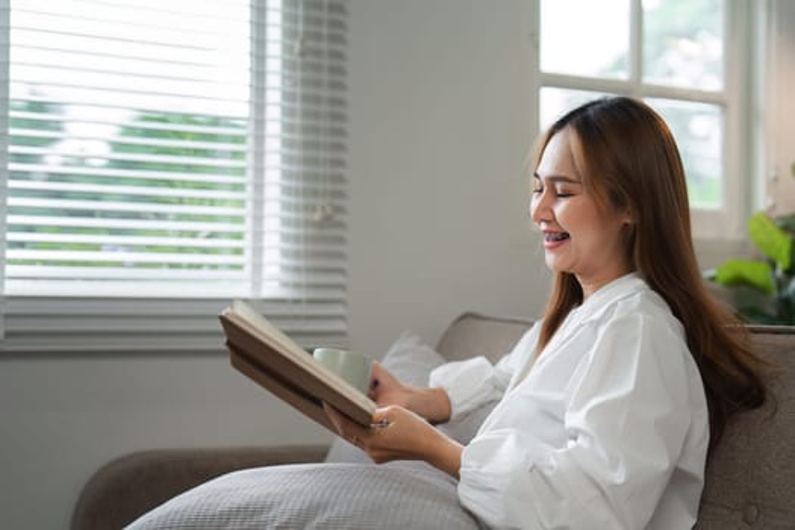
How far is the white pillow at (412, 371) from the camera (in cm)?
187.7
